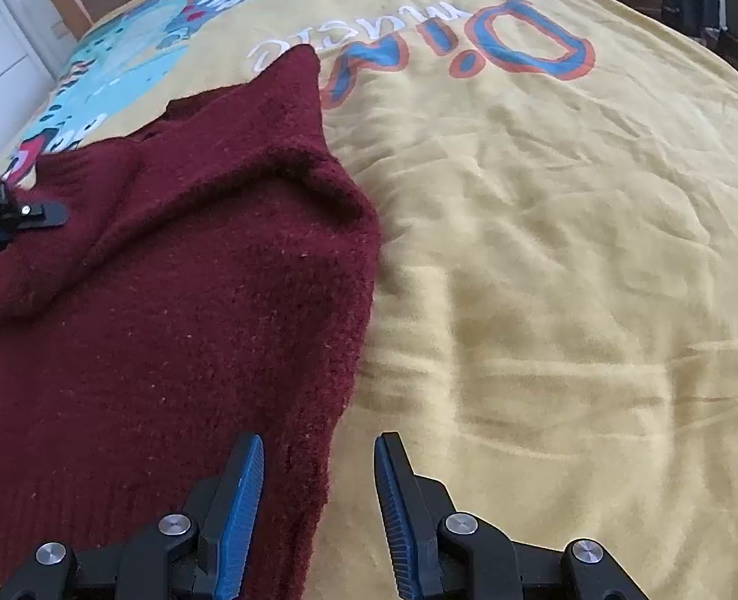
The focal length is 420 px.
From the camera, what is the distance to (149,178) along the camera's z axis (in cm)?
28.5

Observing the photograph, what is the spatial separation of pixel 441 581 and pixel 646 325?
0.512 ft

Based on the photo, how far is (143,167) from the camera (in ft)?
0.98

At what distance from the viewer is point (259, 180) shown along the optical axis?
25.4cm

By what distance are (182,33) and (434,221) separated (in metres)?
0.92

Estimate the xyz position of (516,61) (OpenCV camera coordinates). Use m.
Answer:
(0.131, -0.205, 0.307)

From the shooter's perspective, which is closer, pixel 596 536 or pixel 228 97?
pixel 596 536

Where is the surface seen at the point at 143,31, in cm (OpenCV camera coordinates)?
(-62.6, -81.0, 92.5)

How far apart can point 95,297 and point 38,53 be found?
211.0 centimetres

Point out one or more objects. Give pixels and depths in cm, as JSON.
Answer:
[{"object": "maroon sweater", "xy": [165, 302], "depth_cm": 22.0}]

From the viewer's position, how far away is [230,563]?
0.07 m

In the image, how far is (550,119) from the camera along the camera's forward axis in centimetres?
24.9

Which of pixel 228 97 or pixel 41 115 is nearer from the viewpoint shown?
pixel 228 97

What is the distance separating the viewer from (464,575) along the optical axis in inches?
2.58

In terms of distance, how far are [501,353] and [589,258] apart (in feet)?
0.23

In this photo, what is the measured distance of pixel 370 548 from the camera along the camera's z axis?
0.14 meters

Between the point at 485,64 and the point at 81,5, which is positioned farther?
the point at 81,5

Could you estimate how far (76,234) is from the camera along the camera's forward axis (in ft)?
0.80
